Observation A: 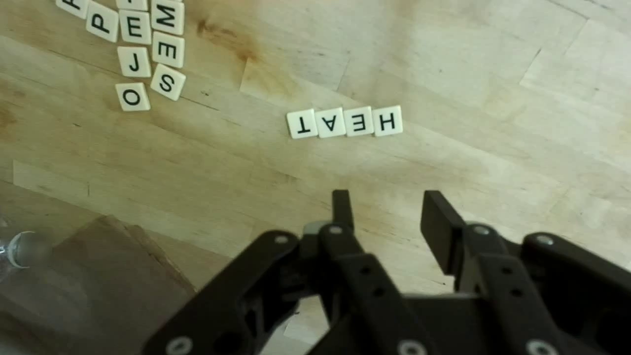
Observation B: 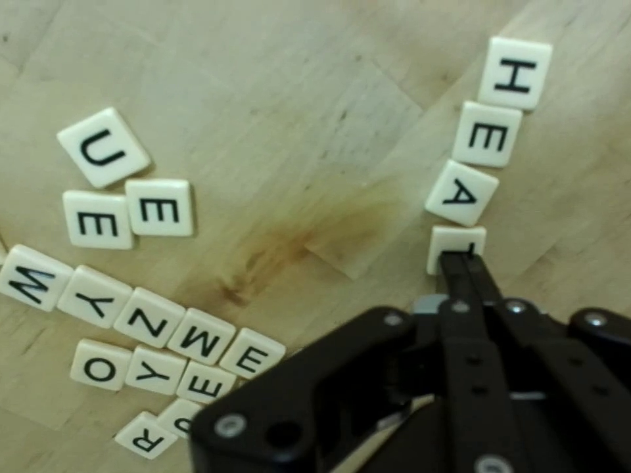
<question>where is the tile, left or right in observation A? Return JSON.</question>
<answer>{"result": "left"}</answer>
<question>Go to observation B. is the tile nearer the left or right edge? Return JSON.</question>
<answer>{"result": "left"}</answer>
